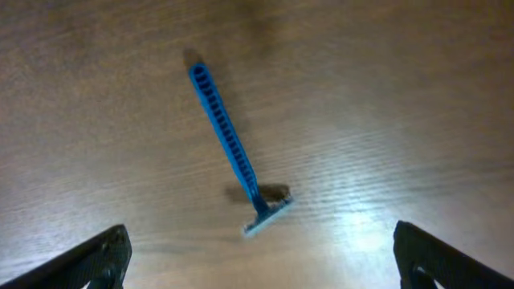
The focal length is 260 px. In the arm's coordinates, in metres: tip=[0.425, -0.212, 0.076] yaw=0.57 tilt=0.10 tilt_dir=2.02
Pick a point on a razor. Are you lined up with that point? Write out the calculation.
Razor: pixel (261, 210)
Where the gripper would land: (253, 154)
Offset right in the picture ≈ 0.006 m
Offset up in the picture ≈ -0.041 m
Picture right, in the arm's axes = (cos(yaw), sin(yaw)) = (cos(0.57), sin(0.57)) = (0.842, 0.540)
Picture up, in the arm's axes = (-sin(yaw), cos(yaw)) = (-0.540, 0.842)
Move = offset right · picture right + offset up · picture up = 0.006 · (0.842, 0.540) + (-0.041) · (-0.540, 0.842) = (0.027, -0.031) m
Target = tip + move = (0.425, -0.212) + (0.027, -0.031) = (0.452, -0.243) m
Distance to move = √(0.027² + (-0.031)²) = 0.041 m
Lined up (within 0.02 m)? 0.041 ≥ 0.02, so no
